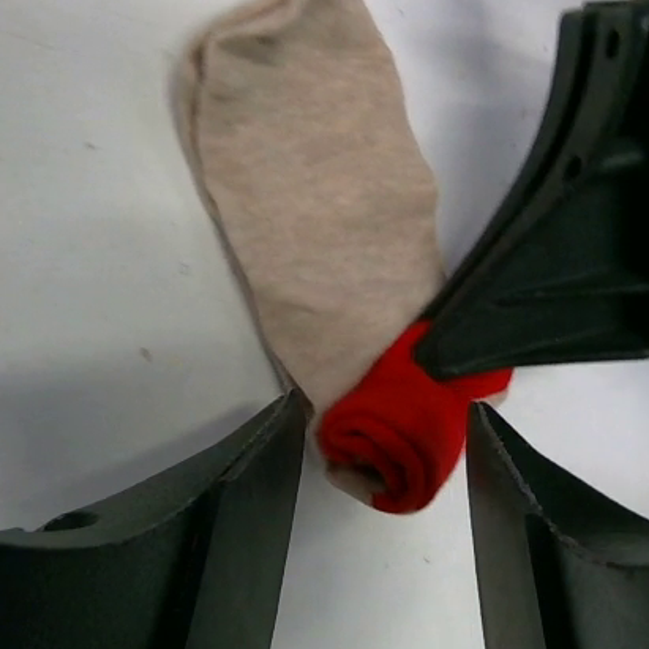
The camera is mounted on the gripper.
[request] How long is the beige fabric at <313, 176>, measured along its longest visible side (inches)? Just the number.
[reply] 4.3
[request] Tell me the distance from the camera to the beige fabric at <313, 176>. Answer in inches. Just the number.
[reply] 7.4
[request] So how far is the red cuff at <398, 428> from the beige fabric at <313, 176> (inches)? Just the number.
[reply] 3.2
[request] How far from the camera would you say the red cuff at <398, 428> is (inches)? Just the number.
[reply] 6.6
